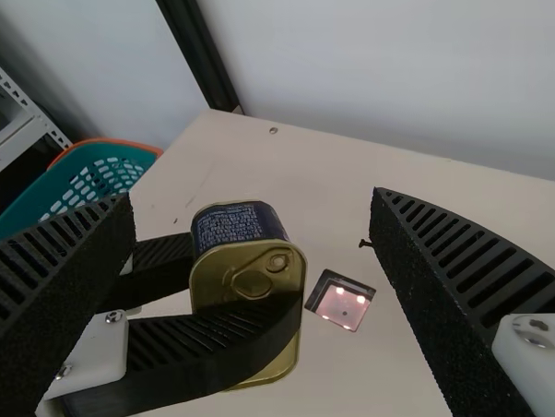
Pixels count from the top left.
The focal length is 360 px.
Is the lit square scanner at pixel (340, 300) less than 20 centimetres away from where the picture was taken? No.
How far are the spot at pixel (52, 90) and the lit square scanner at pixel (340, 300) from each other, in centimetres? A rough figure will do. 135
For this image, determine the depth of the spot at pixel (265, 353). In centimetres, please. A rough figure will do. 16
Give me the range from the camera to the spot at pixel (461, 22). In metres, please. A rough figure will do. 0.38
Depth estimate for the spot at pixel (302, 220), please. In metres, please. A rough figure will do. 0.46
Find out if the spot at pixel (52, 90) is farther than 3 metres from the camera No.
